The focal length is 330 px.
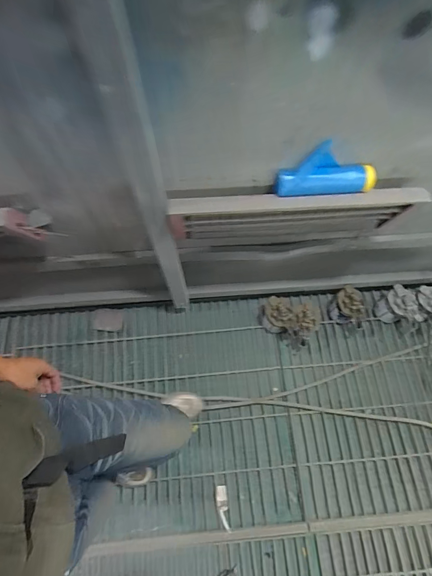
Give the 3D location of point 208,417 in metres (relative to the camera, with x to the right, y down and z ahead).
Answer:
(-0.032, 0.528, 1.336)

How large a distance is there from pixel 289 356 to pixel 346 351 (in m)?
0.274

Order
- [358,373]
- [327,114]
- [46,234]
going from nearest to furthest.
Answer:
[327,114]
[46,234]
[358,373]

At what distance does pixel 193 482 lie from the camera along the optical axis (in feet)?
4.136

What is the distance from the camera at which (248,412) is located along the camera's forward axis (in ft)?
4.407

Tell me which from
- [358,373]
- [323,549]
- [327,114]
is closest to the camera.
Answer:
[327,114]

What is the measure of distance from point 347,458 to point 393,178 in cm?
105.0

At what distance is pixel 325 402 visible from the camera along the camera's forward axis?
4.455 feet

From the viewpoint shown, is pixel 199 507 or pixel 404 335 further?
pixel 404 335

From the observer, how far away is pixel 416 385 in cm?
139.3

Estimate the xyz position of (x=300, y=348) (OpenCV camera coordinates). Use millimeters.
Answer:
(362, 258, 1406)

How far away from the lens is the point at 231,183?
0.807 meters

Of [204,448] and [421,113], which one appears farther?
[204,448]

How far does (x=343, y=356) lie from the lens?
1.489 meters

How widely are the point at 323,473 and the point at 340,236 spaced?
902 millimetres

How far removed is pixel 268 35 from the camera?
18.19 inches

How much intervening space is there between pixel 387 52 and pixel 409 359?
1.265 meters

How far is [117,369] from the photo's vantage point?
1.438 meters

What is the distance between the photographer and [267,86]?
55.2 cm

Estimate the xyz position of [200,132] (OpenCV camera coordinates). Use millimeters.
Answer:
(-36, -353, 743)

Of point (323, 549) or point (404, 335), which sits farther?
point (404, 335)

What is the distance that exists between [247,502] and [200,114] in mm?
1291

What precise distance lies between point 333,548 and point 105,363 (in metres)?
1.115
